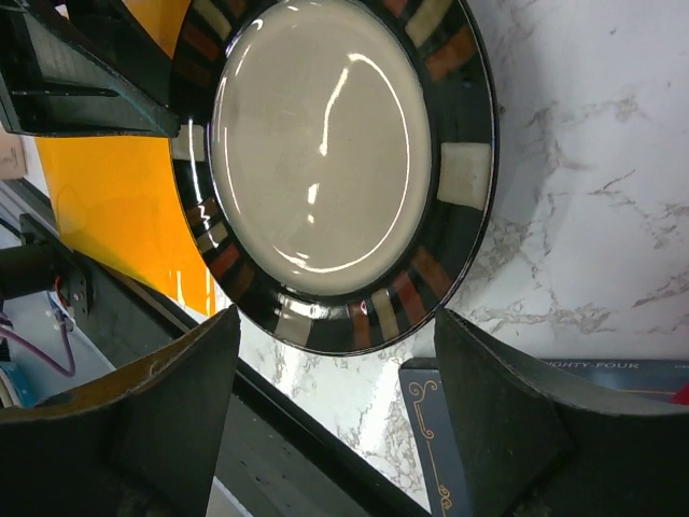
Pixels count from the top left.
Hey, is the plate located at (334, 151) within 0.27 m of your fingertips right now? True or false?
True.
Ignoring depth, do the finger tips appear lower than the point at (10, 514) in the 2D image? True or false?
False.
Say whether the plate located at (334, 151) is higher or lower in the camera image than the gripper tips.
Higher.
